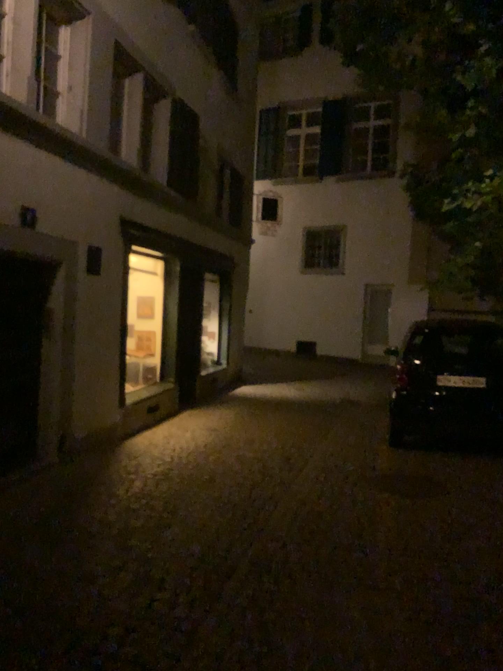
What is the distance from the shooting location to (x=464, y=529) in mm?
4117

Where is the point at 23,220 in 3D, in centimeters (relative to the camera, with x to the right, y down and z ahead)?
(-177, -84, 440)

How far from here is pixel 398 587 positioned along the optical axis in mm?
3264

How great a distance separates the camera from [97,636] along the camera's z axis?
2.65 meters

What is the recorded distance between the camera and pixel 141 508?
4.31 meters

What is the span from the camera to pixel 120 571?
3.31 meters

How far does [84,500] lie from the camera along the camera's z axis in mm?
4359

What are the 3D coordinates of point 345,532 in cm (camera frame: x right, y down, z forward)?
(69, 147, 407)

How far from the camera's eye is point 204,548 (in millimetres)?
3719

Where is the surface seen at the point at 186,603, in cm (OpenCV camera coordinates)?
(-35, 148, 305)

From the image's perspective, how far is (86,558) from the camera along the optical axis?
3.44 meters

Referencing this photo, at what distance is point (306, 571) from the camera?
11.3 feet

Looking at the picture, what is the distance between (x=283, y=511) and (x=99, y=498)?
4.76ft

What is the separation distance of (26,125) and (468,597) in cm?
449
